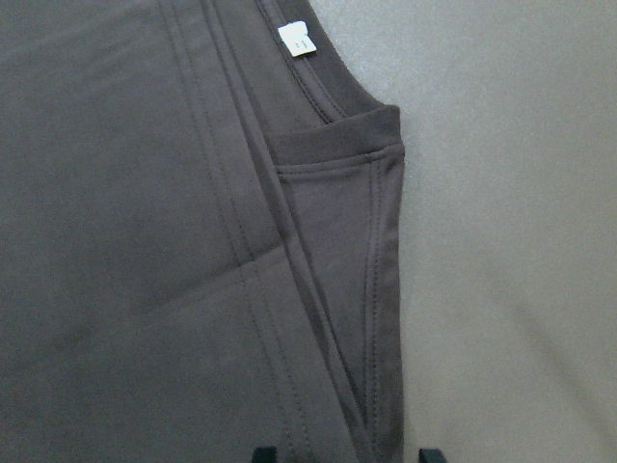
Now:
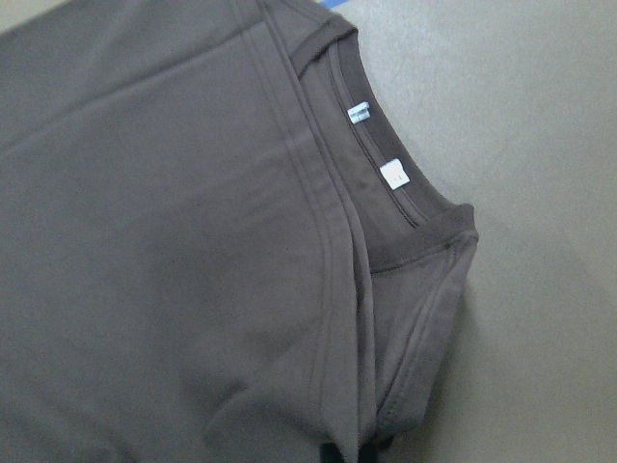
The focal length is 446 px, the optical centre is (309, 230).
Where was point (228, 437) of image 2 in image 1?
out of view
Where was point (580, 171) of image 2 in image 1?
[556, 103]
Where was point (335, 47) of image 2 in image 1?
out of view
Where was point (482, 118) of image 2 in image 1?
[428, 30]
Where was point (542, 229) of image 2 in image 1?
[504, 178]
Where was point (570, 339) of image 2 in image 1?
[541, 332]
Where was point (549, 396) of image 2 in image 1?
[513, 417]
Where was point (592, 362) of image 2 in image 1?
[572, 365]
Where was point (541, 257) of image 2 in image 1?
[503, 216]
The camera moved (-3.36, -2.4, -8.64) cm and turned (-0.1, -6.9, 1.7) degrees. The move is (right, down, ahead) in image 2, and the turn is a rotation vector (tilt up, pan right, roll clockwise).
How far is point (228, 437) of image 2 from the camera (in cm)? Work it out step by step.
In image 1: out of view, so can't triangulate
Estimated depth: about 24.3 cm
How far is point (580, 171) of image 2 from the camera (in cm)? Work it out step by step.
In image 1: (556, 103)
Lens distortion: small
Corrected for the turn = (556, 103) rotated by (0.1, 6.9, -1.7) degrees = (627, 83)
Parallax in y = 83 - 171 = -88 px
Pixels from centre = 83 - 230 = -147 px
Depth = (focal length * move down - pixels from centre * move ahead) / parallax = (446 * (-2.4) - (-147) * (-8.64)) / (-88) = (-1070.4 - 1270.08) / (-88) = -2340.48 / (-88) = 26.6 cm
